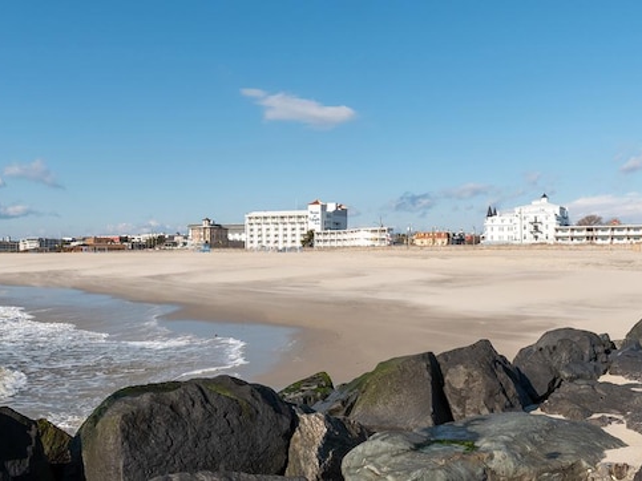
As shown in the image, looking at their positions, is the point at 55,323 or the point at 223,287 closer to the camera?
the point at 55,323

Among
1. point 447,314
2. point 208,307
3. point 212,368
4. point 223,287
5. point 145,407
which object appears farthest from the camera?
point 223,287

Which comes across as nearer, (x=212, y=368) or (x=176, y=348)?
(x=212, y=368)

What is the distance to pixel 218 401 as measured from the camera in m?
5.48

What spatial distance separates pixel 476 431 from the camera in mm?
5720

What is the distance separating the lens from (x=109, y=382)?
11286 millimetres

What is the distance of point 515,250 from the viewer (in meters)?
76.6

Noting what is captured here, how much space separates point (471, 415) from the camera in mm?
7120

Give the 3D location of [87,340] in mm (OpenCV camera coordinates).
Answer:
(-6624, 2844, 16507)

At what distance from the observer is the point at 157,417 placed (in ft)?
16.8

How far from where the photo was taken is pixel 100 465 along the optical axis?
16.4ft

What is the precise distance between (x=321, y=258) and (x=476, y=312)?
45958 mm

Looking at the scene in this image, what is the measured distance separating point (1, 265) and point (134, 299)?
164 ft

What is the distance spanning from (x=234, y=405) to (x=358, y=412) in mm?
2084

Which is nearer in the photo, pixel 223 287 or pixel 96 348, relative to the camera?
pixel 96 348

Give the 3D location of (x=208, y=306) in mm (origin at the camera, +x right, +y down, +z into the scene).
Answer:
(-4749, 2768, 24647)

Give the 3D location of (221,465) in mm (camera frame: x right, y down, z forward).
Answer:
(-893, 2016, 5252)

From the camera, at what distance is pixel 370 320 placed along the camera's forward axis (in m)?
18.9

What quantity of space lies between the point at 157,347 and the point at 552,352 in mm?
9846

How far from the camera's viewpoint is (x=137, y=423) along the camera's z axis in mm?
5016

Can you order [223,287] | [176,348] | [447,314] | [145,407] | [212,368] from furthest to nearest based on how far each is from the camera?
1. [223,287]
2. [447,314]
3. [176,348]
4. [212,368]
5. [145,407]

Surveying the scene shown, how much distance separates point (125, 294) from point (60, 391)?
21.4m

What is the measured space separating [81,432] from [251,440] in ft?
5.13
